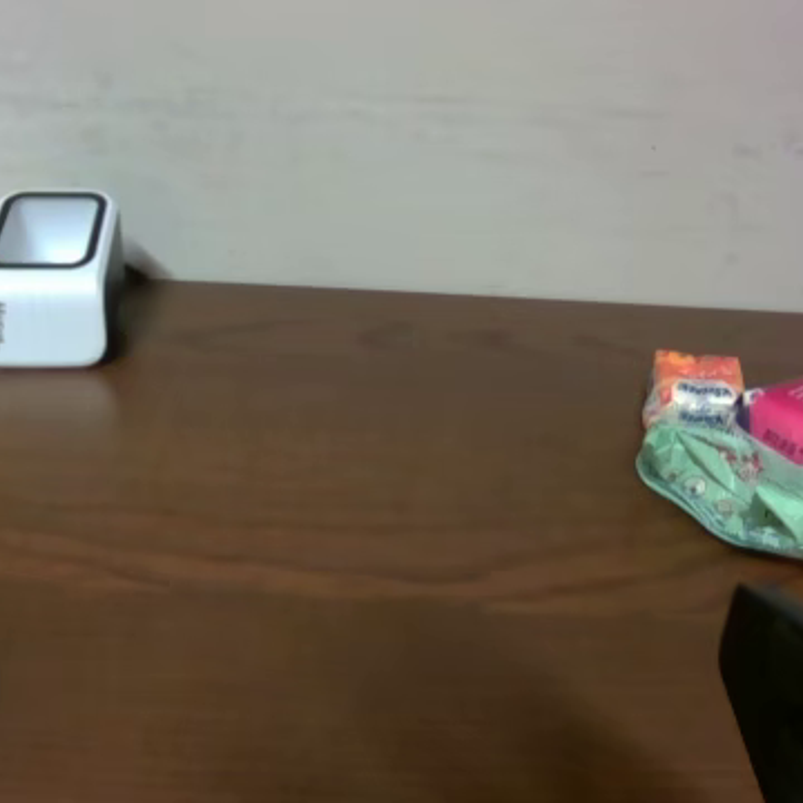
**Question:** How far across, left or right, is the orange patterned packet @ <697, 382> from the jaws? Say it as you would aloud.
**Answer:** eight inches to the right

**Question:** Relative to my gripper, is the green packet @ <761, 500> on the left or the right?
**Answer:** right

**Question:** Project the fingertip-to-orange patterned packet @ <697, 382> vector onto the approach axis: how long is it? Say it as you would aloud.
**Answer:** thirteen inches

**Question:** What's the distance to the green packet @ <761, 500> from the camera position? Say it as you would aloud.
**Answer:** thirteen inches

